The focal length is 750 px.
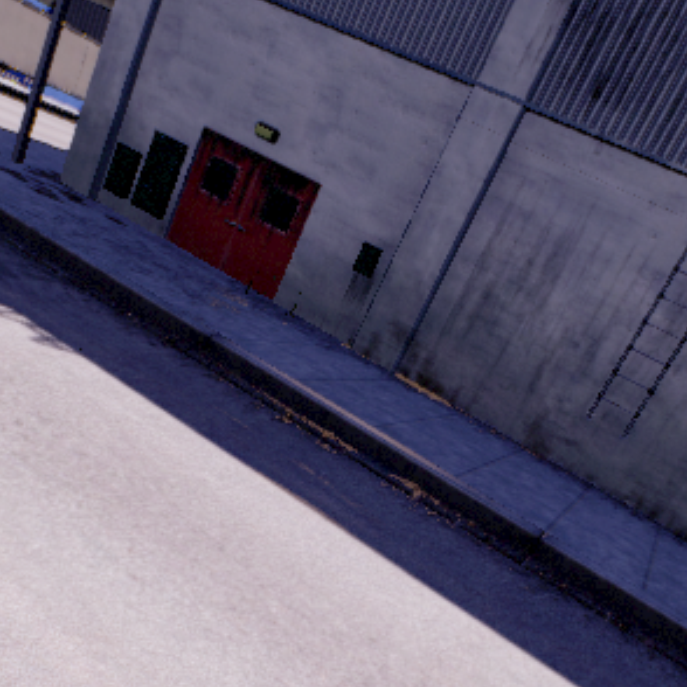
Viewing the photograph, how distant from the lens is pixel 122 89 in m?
16.7

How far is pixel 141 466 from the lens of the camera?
241 inches

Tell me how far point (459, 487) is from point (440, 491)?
0.23 meters

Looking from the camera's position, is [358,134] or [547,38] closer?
[547,38]

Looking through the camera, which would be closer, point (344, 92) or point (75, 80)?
point (344, 92)

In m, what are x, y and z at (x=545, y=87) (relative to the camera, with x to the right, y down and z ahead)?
(3.33, -4.04, 13.17)

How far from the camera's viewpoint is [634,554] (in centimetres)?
933

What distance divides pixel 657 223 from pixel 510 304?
8.48 feet

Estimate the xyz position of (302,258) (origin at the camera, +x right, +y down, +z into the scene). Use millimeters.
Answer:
(-776, -1513, 14993)

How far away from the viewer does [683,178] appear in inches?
479

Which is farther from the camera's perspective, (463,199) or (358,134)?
(358,134)

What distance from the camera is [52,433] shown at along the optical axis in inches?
236

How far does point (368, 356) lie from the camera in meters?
14.1

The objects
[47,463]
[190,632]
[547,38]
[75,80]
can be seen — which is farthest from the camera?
[75,80]

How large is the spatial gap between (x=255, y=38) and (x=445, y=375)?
7.47 metres

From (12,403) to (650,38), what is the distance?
11.0 m

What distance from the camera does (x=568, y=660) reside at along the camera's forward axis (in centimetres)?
612

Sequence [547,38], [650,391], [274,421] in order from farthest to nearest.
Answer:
[547,38], [650,391], [274,421]

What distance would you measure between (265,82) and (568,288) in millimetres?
7135

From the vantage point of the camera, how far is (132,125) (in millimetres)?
16880

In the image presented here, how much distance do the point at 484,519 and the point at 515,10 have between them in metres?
8.81

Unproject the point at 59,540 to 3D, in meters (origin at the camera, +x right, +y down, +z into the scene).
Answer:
(-1.79, 1.26, 4.58)

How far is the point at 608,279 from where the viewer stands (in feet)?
41.1
